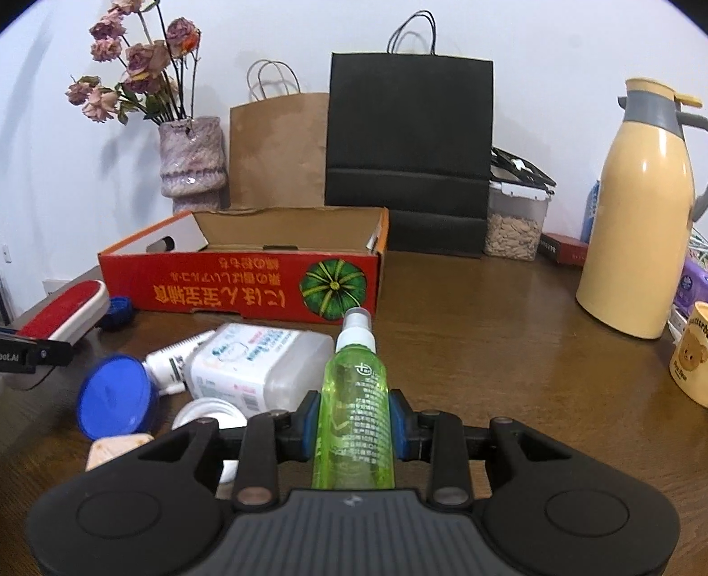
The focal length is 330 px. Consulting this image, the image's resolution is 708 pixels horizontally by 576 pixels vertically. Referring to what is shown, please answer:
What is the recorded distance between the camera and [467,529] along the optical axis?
0.042 m

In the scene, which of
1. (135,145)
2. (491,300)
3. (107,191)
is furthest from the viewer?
(107,191)

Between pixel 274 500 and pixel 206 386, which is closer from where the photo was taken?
pixel 274 500

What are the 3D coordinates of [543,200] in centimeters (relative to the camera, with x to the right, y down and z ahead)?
(29.9, -14.6, 45.7)

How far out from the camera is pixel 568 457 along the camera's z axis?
0.061 m

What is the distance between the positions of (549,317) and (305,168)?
1.423 ft

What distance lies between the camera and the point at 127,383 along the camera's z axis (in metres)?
0.174

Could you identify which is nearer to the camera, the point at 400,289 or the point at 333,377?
the point at 333,377

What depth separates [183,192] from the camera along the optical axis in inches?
21.07

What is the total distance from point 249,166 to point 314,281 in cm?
38.6

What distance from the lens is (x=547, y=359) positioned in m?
0.259

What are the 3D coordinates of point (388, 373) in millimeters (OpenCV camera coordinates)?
(26, 64, 246)

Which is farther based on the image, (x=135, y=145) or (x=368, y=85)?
(x=135, y=145)

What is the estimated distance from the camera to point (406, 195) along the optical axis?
49.3 centimetres

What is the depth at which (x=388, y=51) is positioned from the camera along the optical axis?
1.627 ft

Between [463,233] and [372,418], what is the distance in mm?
436

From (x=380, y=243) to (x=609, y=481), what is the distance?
270 millimetres

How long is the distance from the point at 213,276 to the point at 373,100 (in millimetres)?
353

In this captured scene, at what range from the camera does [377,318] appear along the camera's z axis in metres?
0.323

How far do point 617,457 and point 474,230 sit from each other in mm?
394

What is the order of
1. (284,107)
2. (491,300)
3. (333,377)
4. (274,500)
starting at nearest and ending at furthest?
1. (274,500)
2. (333,377)
3. (491,300)
4. (284,107)

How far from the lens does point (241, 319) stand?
12.38 inches

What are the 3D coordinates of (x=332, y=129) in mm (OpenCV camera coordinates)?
(-33, -247, 477)
